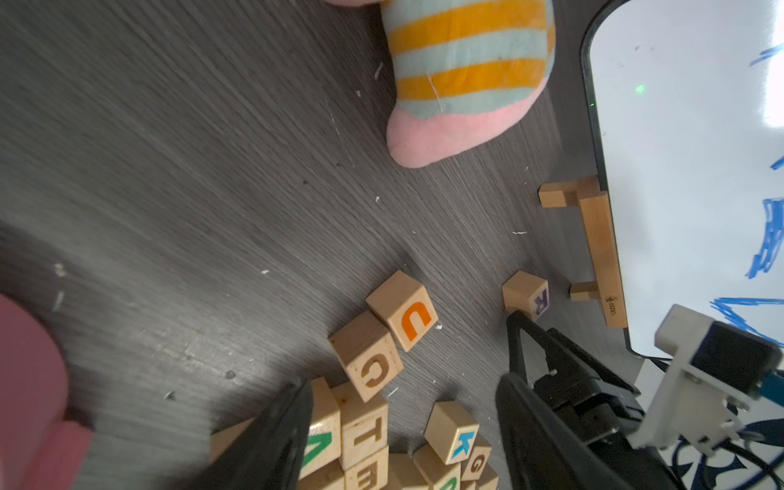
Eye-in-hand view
**Question:** Using the usual image convention with the origin at the top-left corner, which has a greater row index: the wooden easel or the block at <401, 303>?
Options: the wooden easel | the block
**Answer:** the block

**Question:** If the wooden easel slid into the block at <401, 303>, which way would the block at <401, 303> get knocked from the camera's view, right or left?
Options: right | left
**Answer:** left

**Question:** Which statement about distance from the camera is true: the wooden easel is nearer or the pink plush toy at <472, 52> is nearer?
Options: the pink plush toy is nearer | the wooden easel is nearer
**Answer:** the pink plush toy is nearer

**Question:** Scanning the picture left to right like English text, which would you reach first, the wooden easel or the block at <401, 303>?
Options: the wooden easel | the block
**Answer:** the block

**Question:** Treating the picture as a map oriented with south at the top, which is further south: the wooden easel or the pink plush toy?
Options: the pink plush toy | the wooden easel
**Answer:** the pink plush toy

